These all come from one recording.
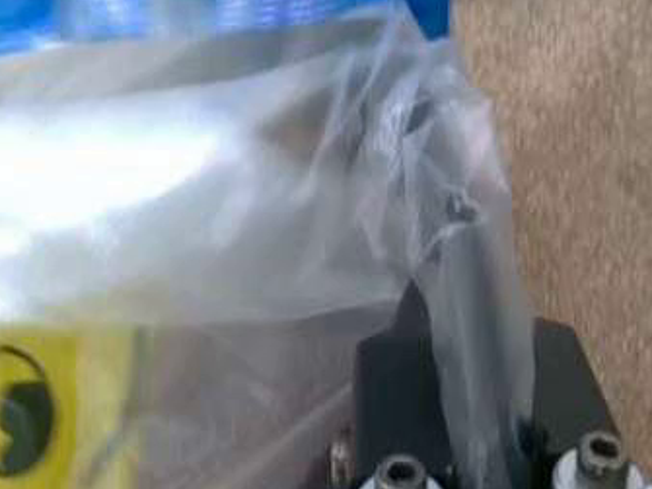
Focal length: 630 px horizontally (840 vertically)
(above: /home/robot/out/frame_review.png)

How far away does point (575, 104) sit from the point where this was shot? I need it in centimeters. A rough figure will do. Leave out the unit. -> 38
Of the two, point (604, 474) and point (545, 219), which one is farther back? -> point (545, 219)
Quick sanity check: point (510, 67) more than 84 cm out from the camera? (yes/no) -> No
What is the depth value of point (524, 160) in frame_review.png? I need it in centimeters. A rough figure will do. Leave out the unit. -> 39
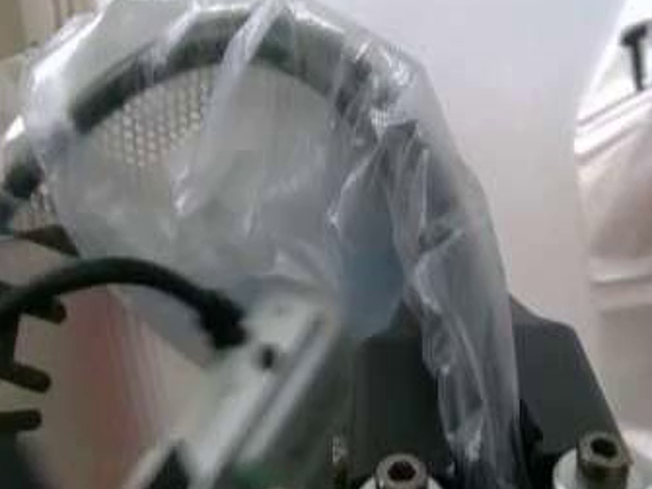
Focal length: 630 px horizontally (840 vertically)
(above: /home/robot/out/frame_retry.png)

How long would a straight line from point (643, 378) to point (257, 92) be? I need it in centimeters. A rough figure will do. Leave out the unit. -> 38
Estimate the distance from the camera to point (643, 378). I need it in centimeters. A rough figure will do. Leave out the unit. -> 42
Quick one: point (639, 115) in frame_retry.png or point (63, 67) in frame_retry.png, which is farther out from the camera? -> point (639, 115) in frame_retry.png
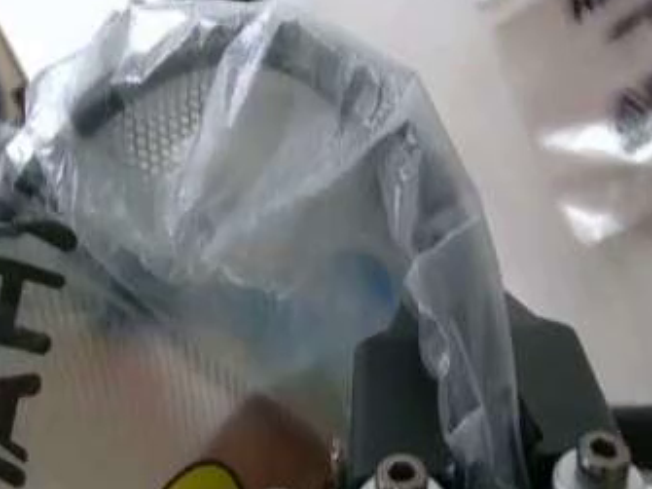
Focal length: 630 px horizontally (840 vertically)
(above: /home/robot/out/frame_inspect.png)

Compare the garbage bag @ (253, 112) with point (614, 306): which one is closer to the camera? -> garbage bag @ (253, 112)
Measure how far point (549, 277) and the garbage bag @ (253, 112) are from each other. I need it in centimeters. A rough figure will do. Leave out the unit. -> 41
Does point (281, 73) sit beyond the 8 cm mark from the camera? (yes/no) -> Yes
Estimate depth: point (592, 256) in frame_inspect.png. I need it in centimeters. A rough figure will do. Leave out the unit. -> 47
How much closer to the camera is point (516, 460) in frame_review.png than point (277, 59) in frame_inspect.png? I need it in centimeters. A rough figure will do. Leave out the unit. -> 5
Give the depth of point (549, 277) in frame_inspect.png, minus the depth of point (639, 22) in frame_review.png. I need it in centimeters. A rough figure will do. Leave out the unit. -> 12
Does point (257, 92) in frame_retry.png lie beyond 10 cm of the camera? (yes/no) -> Yes
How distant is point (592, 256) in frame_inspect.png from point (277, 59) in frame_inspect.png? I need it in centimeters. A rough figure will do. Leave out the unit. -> 39
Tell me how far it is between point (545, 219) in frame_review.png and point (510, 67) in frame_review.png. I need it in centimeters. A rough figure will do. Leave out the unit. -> 9
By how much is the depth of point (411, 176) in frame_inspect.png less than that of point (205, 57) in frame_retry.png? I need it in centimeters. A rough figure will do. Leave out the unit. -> 3
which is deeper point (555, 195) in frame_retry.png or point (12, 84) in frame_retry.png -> point (555, 195) in frame_retry.png
